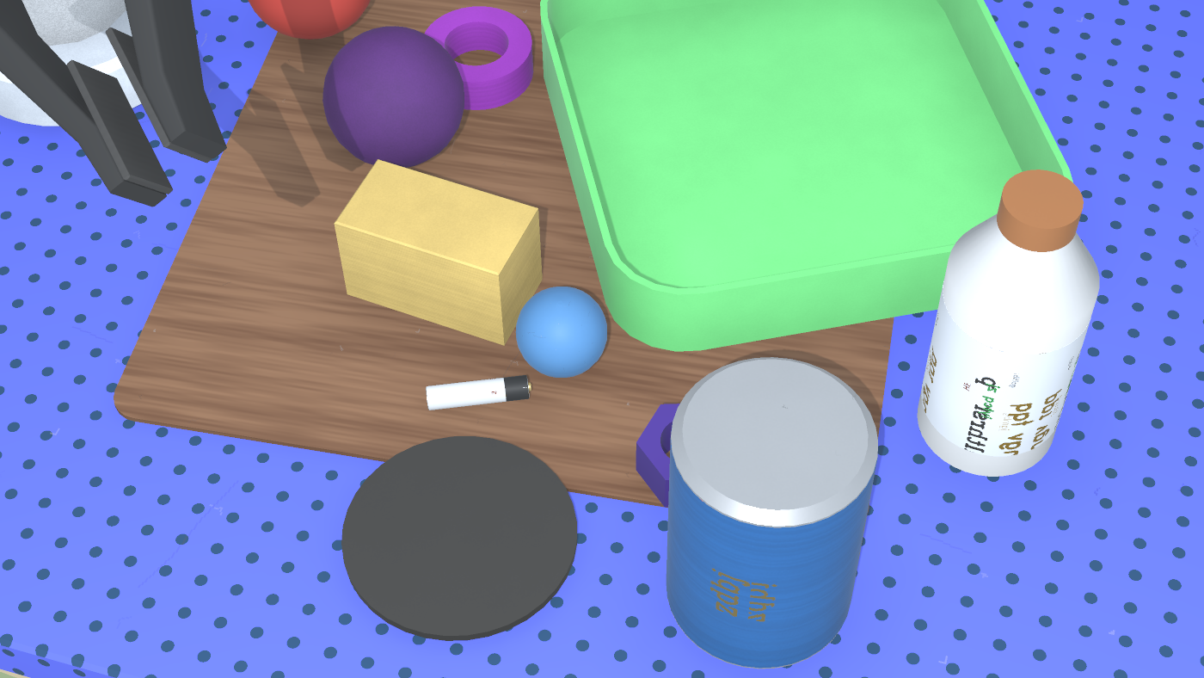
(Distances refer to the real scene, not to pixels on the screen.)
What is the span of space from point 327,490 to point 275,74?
25.5 centimetres

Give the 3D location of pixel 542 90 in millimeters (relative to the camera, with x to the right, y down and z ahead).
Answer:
(-30, -124, 926)

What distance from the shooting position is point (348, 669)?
72.8 cm

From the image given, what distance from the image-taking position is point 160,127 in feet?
1.53

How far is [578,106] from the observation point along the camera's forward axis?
0.91m

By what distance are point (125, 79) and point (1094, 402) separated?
0.48 m

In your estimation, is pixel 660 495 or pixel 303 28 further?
pixel 303 28

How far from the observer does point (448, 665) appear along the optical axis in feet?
2.39

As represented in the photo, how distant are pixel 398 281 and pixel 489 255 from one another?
0.168ft

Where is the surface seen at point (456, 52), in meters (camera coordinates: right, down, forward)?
(-0.074, -0.145, 0.939)

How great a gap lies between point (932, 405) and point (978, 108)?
0.20 m

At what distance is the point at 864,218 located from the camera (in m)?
0.87

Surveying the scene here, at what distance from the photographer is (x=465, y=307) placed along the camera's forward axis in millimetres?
814

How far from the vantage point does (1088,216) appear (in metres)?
0.87

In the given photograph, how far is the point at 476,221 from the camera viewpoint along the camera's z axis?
0.80 m

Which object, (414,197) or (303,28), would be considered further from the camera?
(303,28)

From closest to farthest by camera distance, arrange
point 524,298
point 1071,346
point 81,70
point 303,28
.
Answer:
point 81,70, point 1071,346, point 524,298, point 303,28

